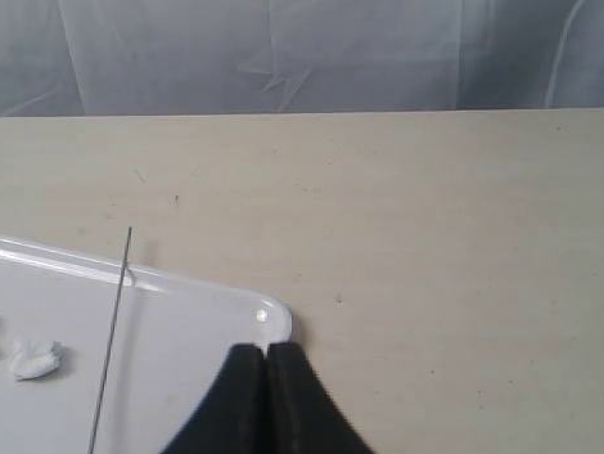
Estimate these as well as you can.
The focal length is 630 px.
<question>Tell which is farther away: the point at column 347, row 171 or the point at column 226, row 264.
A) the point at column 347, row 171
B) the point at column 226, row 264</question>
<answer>A)</answer>
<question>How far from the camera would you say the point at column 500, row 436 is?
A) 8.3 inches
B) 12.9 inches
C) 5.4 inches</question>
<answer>B)</answer>
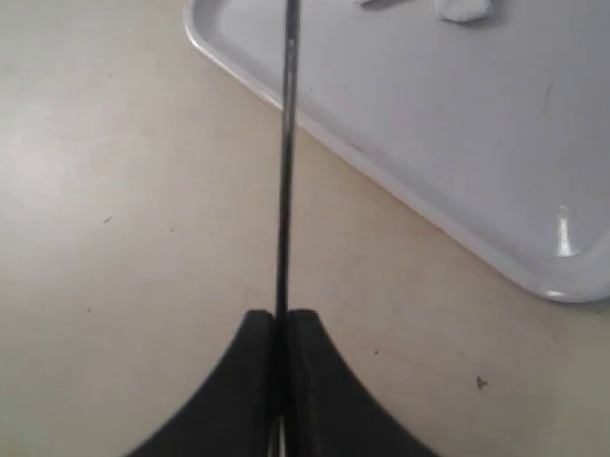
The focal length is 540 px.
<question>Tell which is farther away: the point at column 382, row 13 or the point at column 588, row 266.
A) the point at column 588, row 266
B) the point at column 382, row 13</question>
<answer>B)</answer>
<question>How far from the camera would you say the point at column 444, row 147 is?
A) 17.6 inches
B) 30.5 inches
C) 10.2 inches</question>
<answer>C)</answer>
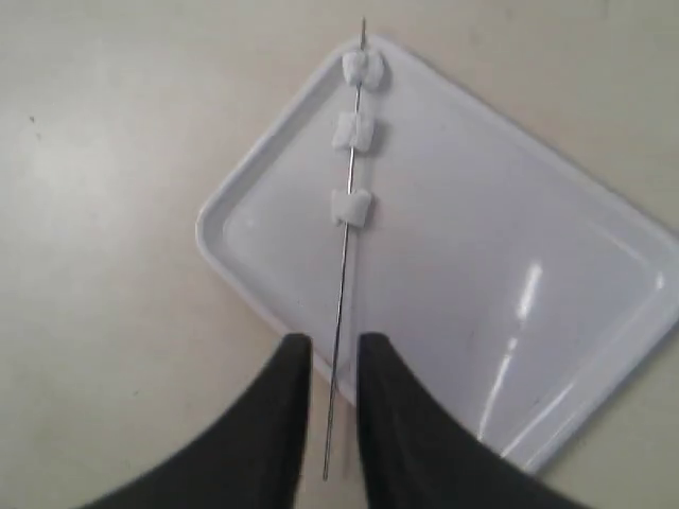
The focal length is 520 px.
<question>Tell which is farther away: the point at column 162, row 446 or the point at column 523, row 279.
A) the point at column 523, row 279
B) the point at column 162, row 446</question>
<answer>B)</answer>
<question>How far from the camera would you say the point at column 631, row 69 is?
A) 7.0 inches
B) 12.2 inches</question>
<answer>B)</answer>
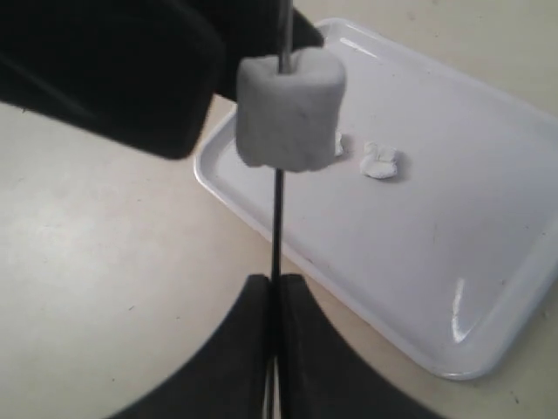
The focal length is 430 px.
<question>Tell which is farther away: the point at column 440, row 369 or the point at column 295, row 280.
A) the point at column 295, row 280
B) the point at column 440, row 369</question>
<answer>B)</answer>
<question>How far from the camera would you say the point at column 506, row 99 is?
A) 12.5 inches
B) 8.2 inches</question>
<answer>A)</answer>
